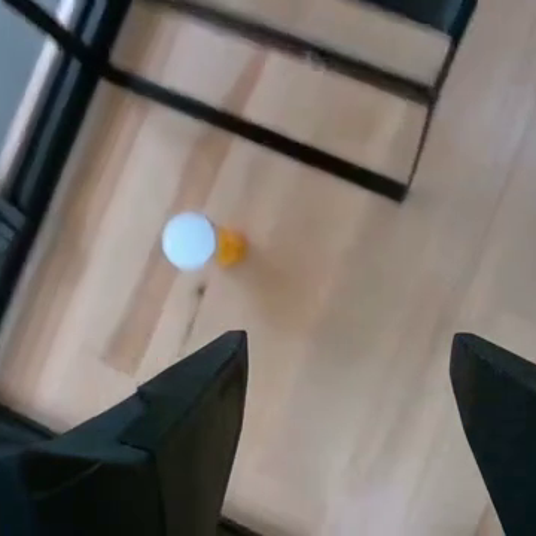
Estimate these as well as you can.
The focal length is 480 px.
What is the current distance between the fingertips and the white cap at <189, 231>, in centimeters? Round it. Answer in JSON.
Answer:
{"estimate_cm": 14}
